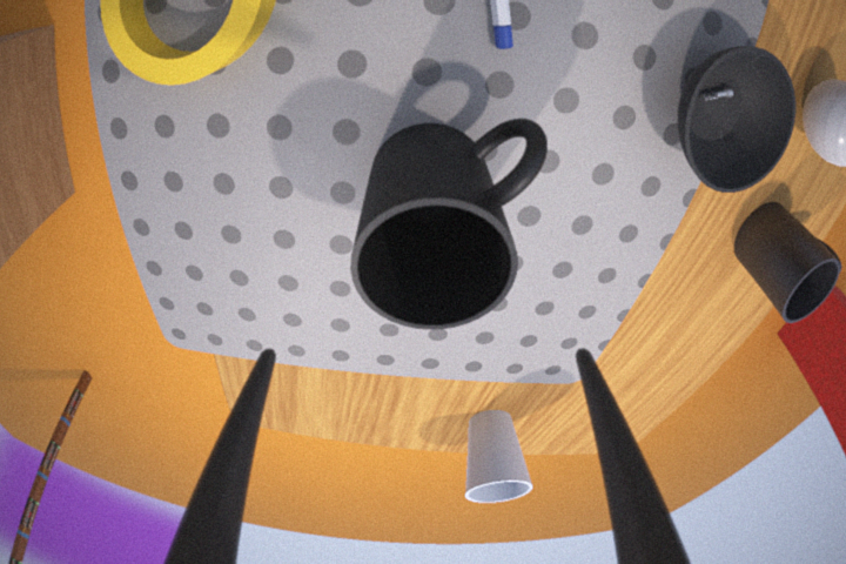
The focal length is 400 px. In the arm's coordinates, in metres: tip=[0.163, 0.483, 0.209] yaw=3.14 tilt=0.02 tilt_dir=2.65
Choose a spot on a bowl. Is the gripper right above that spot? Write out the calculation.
Bowl: pixel (738, 121)
Going straight down, the gripper lands at: (420, 133)
Offset right in the image ≈ 0.222 m
Offset up in the image ≈ 0.033 m
Image right, in the arm's axes = (cos(yaw), sin(yaw)) = (cos(3.14), sin(3.14)) = (-1.000, 0.002)
Image up, in the arm's axes = (-sin(yaw), cos(yaw)) = (-0.002, -1.000)
Move = offset right × image right + offset up × image up = 0.222 × (-1.000, 0.002) + 0.033 × (-0.002, -1.000) = (-0.222, -0.033) m
Goal = tip + move = (0.163, 0.483) + (-0.222, -0.033) = (-0.059, 0.450) m
Length of the move = √((-0.222)² + (-0.033)²) = 0.224 m
Lined up (within 0.02 m)? 0.224 ≥ 0.02, so no
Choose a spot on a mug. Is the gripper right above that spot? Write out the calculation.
Mug: pixel (441, 243)
Going straight down, the gripper lands at: (420, 133)
Offset right in the image ≈ 0.012 m
Offset up in the image ≈ -0.064 m
Image right, in the arm's axes = (cos(yaw), sin(yaw)) = (cos(3.14), sin(3.14)) = (-1.000, 0.002)
Image up, in the arm's axes = (-sin(yaw), cos(yaw)) = (-0.002, -1.000)
Move = offset right × image right + offset up × image up = 0.012 × (-1.000, 0.002) + (-0.064) × (-0.002, -1.000) = (-0.012, 0.064) m
Goal = tip + move = (0.163, 0.483) + (-0.012, 0.064) = (0.151, 0.547) m
Length of the move = √((-0.012)² + 0.064²) = 0.065 m
Lined up (within 0.02 m)? 0.065 ≥ 0.02, so no
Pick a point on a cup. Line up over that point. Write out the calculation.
Cup: pixel (495, 460)
Going straight down, the gripper lands at: (420, 133)
Offset right in the image ≈ 0.072 m
Offset up in the image ≈ -0.304 m
Image right, in the arm's axes = (cos(yaw), sin(yaw)) = (cos(3.14), sin(3.14)) = (-1.000, 0.002)
Image up, in the arm's axes = (-sin(yaw), cos(yaw)) = (-0.002, -1.000)
Move = offset right × image right + offset up × image up = 0.072 × (-1.000, 0.002) + (-0.304) × (-0.002, -1.000) = (-0.071, 0.304) m
Goal = tip + move = (0.163, 0.483) + (-0.071, 0.304) = (0.092, 0.787) m
Length of the move = √((-0.071)² + 0.304²) = 0.312 m
Lined up to begin with (within 0.02 m)? 0.312 ≥ 0.02, so no
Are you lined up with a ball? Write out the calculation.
Ball: pixel (838, 125)
Going straight down, the gripper lands at: (420, 133)
Offset right in the image ≈ 0.283 m
Offset up in the image ≈ 0.063 m
Image right, in the arm's axes = (cos(yaw), sin(yaw)) = (cos(3.14), sin(3.14)) = (-1.000, 0.002)
Image up, in the arm's axes = (-sin(yaw), cos(yaw)) = (-0.002, -1.000)
Move = offset right × image right + offset up × image up = 0.283 × (-1.000, 0.002) + 0.063 × (-0.002, -1.000) = (-0.283, -0.062) m
Goal = tip + move = (0.163, 0.483) + (-0.283, -0.062) = (-0.120, 0.421) m
Length of the move = √((-0.283)² + (-0.062)²) = 0.290 m
Lined up (within 0.02 m)? 0.290 ≥ 0.02, so no
